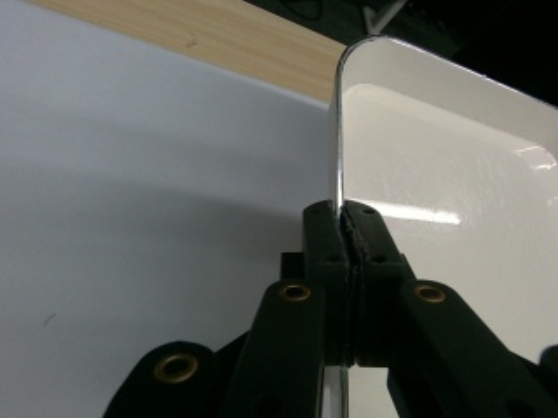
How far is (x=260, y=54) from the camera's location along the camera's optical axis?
26.0cm

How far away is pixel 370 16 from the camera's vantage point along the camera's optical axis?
4.995ft

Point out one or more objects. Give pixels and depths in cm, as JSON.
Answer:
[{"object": "white dish", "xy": [494, 216], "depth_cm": 16.5}]

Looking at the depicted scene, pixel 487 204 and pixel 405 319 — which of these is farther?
pixel 487 204

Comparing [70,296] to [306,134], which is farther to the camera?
[306,134]

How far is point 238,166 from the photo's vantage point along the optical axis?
0.202 m

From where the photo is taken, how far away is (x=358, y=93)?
161 millimetres

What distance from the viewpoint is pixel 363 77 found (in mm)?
159

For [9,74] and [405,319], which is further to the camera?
[9,74]

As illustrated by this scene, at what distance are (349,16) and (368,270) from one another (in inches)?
65.74

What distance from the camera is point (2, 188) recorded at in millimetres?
148

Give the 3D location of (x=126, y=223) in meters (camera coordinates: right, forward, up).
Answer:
(-0.064, 0.163, -0.006)

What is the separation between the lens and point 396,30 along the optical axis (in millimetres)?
1549

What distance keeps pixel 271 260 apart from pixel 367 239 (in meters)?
0.107

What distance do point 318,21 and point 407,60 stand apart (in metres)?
1.411

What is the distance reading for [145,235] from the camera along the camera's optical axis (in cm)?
16.5

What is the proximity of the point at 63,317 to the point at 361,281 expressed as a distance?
0.116m

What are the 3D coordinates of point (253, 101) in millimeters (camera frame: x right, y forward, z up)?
(-15, 226, 64)
